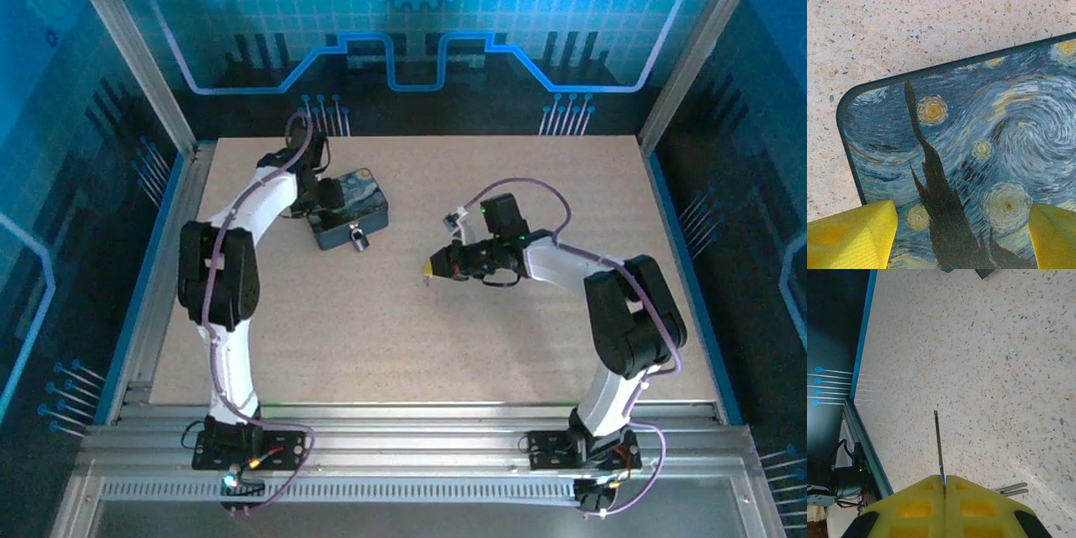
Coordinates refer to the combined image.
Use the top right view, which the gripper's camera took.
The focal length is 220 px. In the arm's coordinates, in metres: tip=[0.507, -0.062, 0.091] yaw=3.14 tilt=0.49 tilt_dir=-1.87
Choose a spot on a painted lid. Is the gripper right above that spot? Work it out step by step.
Painted lid: pixel (1014, 140)
Going straight down, the gripper lands at: (959, 210)
Error right in the image ≈ 0.025 m
Error up in the image ≈ 0.032 m
Image right, in the arm's axes = (cos(yaw), sin(yaw)) = (cos(3.14), sin(3.14)) = (-1.000, 0.002)
Image up, in the arm's axes = (-sin(yaw), cos(yaw)) = (-0.002, -1.000)
Move = error right × image right + error up × image up = 0.025 × (-1.000, 0.002) + 0.032 × (-0.002, -1.000) = (-0.025, -0.032) m
Target = tip + move = (0.507, -0.062) + (-0.025, -0.032) = (0.482, -0.094) m
Distance to move = √((-0.025)² + (-0.032)²) = 0.041 m
Lined up (within 0.02 m)? 0.041 ≥ 0.02, so no
